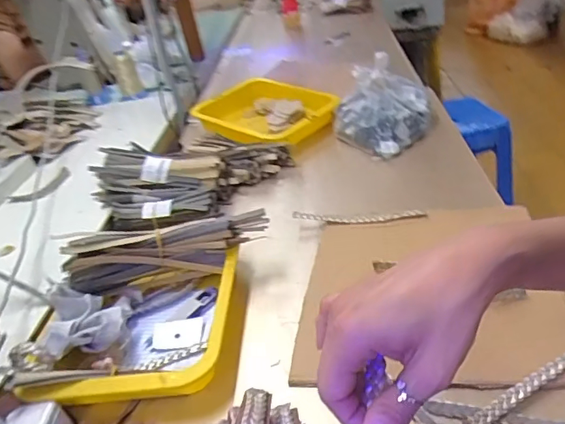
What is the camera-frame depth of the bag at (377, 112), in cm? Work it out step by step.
Edges: (386, 52), (343, 141)
Actual size across the view ~ 17.1 cm
Size in the image = sqrt((386 - 343)**2 + (141 - 52)**2) = 99 px
Focal length ~ 510 px
Depth = focal length * actual size / size in the image = 510 * 17.1 / 99 = 88.1 cm
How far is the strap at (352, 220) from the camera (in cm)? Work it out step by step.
Edges: (292, 217), (426, 216)
Actual size across the view ~ 17.7 cm
Size in the image = sqrt((426 - 292)**2 + (217 - 216)**2) = 134 px
Depth = focal length * actual size / size in the image = 510 * 17.7 / 134 = 67.4 cm
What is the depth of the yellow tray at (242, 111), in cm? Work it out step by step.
Edges: (205, 100), (325, 127)
Actual size across the view ~ 23.5 cm
Size in the image = sqrt((325 - 205)**2 + (127 - 100)**2) = 123 px
Depth = focal length * actual size / size in the image = 510 * 23.5 / 123 = 97.4 cm
